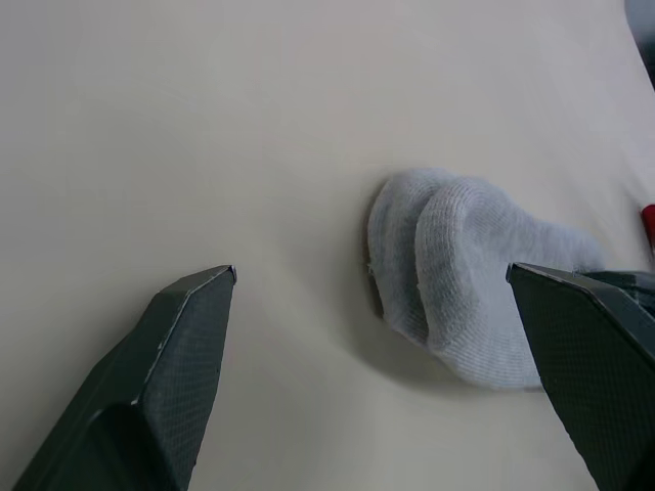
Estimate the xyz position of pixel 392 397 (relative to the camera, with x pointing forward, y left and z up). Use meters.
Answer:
(0.119, -0.020, -0.045)

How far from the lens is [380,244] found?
12.6 cm

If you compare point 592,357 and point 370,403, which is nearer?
point 592,357

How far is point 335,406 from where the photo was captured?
0.107 m

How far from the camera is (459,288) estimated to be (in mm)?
111

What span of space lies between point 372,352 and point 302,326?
25 mm

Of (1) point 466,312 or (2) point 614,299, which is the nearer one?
(2) point 614,299

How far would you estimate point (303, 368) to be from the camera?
105 millimetres

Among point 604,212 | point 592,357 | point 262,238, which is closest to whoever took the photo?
point 592,357

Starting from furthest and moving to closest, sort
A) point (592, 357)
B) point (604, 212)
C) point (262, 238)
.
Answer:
point (604, 212) > point (262, 238) > point (592, 357)

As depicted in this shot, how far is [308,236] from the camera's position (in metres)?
0.117

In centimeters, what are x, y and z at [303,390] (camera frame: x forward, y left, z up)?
(10.3, 0.6, -3.7)

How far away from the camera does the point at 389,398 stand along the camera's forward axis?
11.8 centimetres

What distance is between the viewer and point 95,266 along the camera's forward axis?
0.085m

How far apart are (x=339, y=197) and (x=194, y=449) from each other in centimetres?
8.3

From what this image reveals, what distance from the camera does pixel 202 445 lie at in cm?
8.1

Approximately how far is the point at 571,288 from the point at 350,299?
0.060 meters

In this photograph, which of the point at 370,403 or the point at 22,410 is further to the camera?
the point at 370,403

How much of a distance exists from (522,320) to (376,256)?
46 millimetres

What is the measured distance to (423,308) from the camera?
0.118m

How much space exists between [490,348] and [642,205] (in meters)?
0.318

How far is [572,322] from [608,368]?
0.41 inches

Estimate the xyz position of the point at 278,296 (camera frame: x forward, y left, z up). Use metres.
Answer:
(0.107, 0.012, -0.014)
